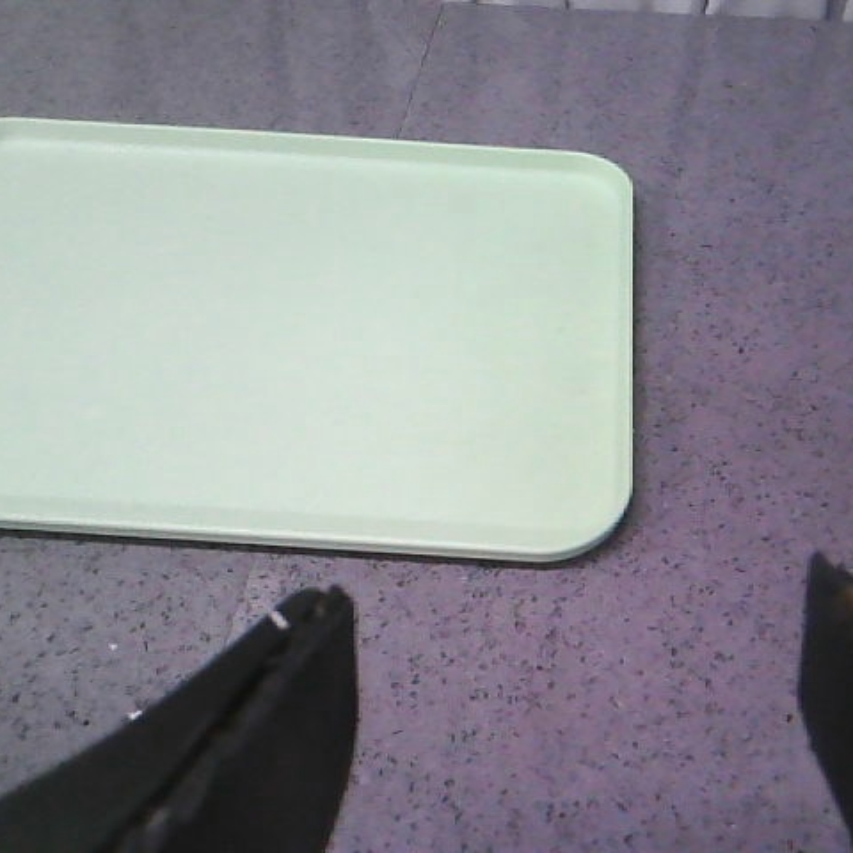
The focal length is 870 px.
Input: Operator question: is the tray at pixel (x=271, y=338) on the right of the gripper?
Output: Nope
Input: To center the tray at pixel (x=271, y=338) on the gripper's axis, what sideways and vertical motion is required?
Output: You'd move 13 centimeters left and 4 centimeters down.
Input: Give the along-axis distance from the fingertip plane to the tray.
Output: 27 centimeters ahead.
